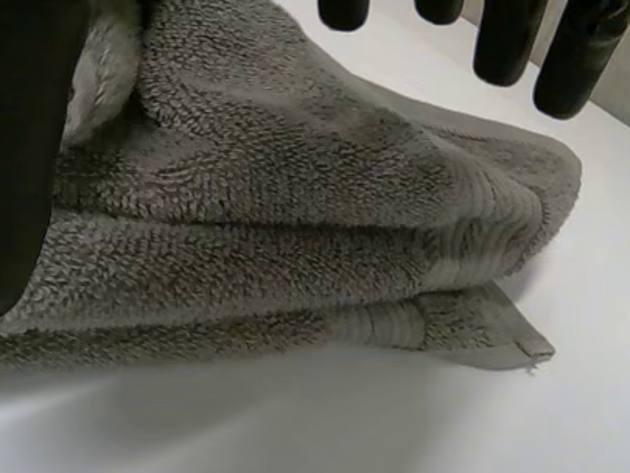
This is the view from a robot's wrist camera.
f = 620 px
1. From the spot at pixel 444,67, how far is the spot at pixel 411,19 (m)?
about 0.102 m
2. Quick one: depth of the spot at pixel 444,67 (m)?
about 0.515 m
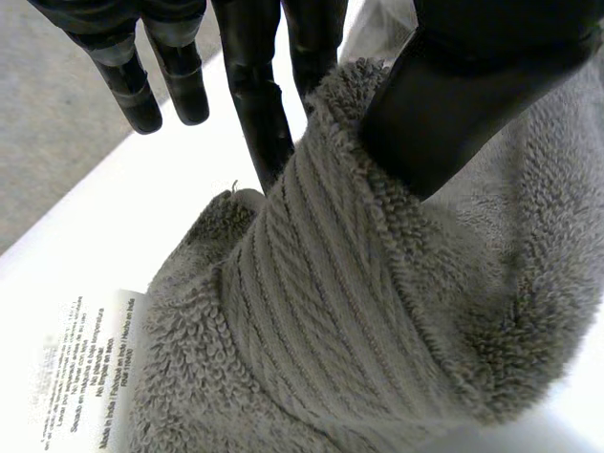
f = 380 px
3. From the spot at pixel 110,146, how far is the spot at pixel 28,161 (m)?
about 0.126 m
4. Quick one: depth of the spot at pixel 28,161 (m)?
about 0.610 m
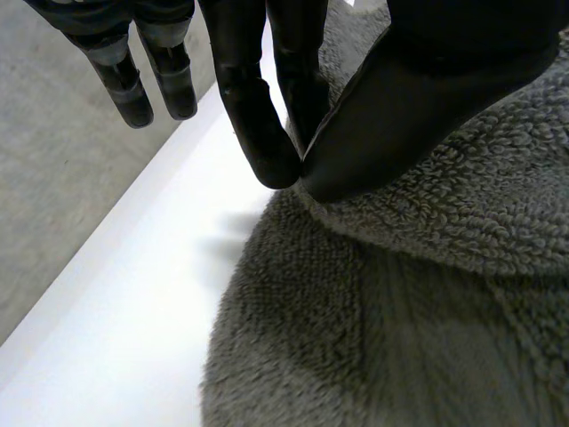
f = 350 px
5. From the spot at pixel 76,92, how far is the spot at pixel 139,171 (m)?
about 0.138 m
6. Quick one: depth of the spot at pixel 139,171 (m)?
about 0.555 m
